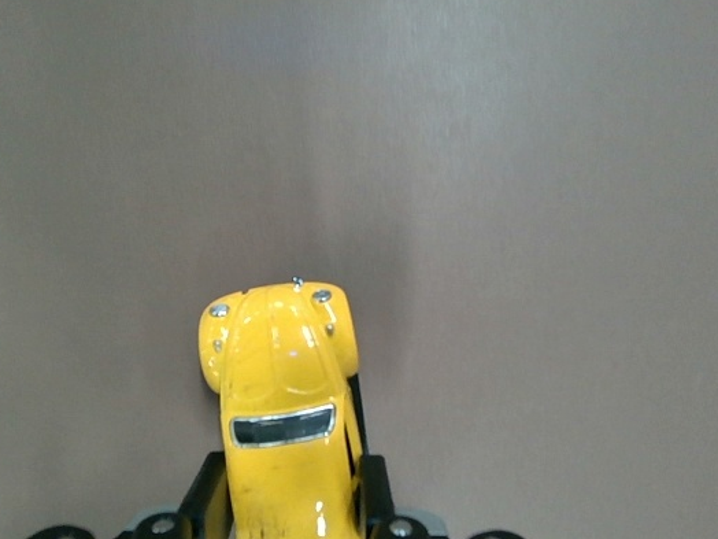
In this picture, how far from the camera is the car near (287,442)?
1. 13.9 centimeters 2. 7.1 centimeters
1
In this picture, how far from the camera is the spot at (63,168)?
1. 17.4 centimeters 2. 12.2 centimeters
1
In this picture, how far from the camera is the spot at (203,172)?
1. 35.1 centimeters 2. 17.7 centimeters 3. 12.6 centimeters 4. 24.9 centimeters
2
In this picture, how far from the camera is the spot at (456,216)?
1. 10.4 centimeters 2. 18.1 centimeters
2
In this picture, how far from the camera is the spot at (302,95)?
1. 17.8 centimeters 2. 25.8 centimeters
1
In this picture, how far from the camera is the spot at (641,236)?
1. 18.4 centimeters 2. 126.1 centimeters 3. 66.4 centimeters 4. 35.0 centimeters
1
